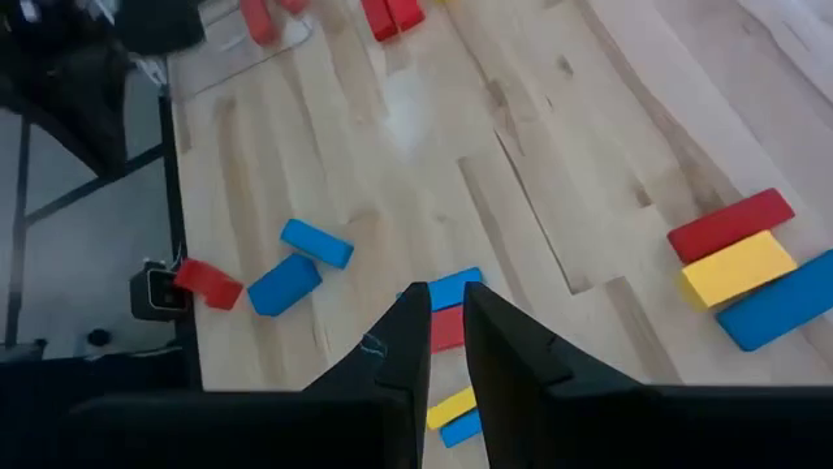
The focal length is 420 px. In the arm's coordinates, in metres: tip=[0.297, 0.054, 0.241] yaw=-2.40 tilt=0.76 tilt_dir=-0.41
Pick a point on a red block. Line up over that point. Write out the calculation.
Red block: pixel (762, 210)
Where the gripper would land: (545, 348)
Gap right in the picture ≈ 0.160 m
Gap up in the picture ≈ 0.091 m
Picture right, in the arm's axes = (cos(yaw), sin(yaw)) = (cos(-2.40), sin(-2.40)) = (-0.737, -0.675)
Picture up, in the arm's axes = (-sin(yaw), cos(yaw)) = (0.675, -0.737)
Move = gap right × picture right + gap up × picture up = 0.160 × (-0.737, -0.675) + 0.091 × (0.675, -0.737) = (-0.056, -0.175) m
Target = tip + move = (0.297, 0.054) + (-0.056, -0.175) = (0.241, -0.121) m
Length of the move = √((-0.056)² + (-0.175)²) = 0.184 m
Lined up already (within 0.02 m)? 0.184 ≥ 0.02, so no
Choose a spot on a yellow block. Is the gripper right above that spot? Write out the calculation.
Yellow block: pixel (752, 261)
Where the gripper would land: (545, 348)
Gap right in the picture ≈ 0.141 m
Gap up in the picture ≈ 0.052 m
Picture right, in the arm's axes = (cos(yaw), sin(yaw)) = (cos(-2.40), sin(-2.40)) = (-0.737, -0.675)
Picture up, in the arm's axes = (-sin(yaw), cos(yaw)) = (0.675, -0.737)
Move = gap right × picture right + gap up × picture up = 0.141 × (-0.737, -0.675) + 0.052 × (0.675, -0.737) = (-0.069, -0.133) m
Target = tip + move = (0.297, 0.054) + (-0.069, -0.133) = (0.228, -0.079) m
Length of the move = √((-0.069)² + (-0.133)²) = 0.150 m
Lined up (within 0.02 m)? 0.150 ≥ 0.02, so no
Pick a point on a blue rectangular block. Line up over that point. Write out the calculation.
Blue rectangular block: pixel (302, 235)
Where the gripper would land: (545, 348)
Gap right in the picture ≈ -0.218 m
Gap up in the picture ≈ 0.111 m
Picture right, in the arm's axes = (cos(yaw), sin(yaw)) = (cos(-2.40), sin(-2.40)) = (-0.737, -0.675)
Picture up, in the arm's axes = (-sin(yaw), cos(yaw)) = (0.675, -0.737)
Move = gap right × picture right + gap up × picture up = -0.218 × (-0.737, -0.675) + 0.111 × (0.675, -0.737) = (0.236, 0.065) m
Target = tip + move = (0.297, 0.054) + (0.236, 0.065) = (0.533, 0.119) m
Length of the move = √(0.236² + 0.065²) = 0.245 m
Lined up already (within 0.02 m)? 0.245 ≥ 0.02, so no
